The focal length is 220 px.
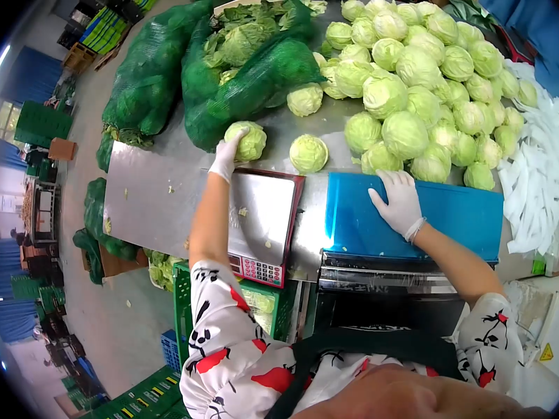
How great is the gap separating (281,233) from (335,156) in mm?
286

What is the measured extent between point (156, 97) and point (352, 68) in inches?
28.89

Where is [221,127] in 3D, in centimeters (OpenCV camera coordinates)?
(-16.3, -22.7, 55.1)

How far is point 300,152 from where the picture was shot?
1.776ft

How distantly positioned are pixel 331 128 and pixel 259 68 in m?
0.293

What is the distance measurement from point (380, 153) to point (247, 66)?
39.9 centimetres

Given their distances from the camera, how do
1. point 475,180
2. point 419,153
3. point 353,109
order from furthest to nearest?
point 353,109 > point 475,180 > point 419,153

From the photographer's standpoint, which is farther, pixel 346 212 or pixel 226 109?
pixel 226 109

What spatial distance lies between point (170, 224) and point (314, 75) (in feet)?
2.395

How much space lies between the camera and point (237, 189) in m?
0.564

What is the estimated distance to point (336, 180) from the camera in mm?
452

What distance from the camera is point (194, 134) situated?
0.581 meters

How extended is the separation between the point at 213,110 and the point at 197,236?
1.127 ft

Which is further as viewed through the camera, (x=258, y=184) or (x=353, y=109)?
(x=353, y=109)

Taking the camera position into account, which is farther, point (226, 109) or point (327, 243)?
point (327, 243)

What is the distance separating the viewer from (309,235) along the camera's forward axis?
62.8 cm

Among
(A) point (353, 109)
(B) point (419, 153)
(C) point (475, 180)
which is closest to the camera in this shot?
(B) point (419, 153)

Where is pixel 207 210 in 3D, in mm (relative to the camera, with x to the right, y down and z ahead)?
(-139, 1, 402)

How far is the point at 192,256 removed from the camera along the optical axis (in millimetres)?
373

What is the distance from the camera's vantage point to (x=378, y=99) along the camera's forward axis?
380mm

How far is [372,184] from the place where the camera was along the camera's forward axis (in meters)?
0.430

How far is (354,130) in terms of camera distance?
1.635 feet

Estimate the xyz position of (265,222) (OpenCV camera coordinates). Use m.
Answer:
(-0.035, 0.034, 0.546)
